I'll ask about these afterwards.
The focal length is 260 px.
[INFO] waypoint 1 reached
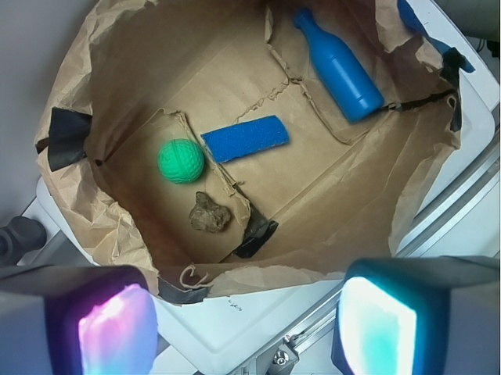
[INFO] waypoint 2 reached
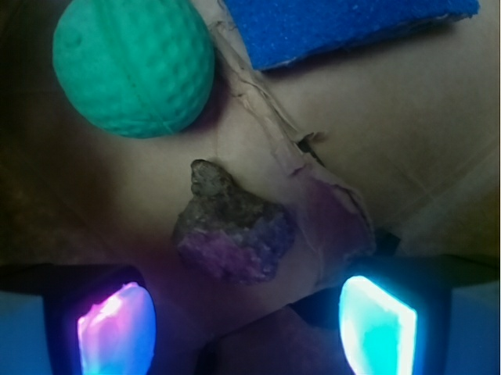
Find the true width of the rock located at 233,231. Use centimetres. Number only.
3.1

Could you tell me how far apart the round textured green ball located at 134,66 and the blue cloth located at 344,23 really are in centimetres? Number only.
5.2

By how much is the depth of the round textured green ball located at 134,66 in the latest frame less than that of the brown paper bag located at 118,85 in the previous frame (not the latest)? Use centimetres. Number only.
16.6

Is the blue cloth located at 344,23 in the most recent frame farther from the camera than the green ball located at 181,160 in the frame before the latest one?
No.

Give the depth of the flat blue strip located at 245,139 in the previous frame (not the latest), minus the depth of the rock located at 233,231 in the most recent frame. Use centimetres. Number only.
15.7

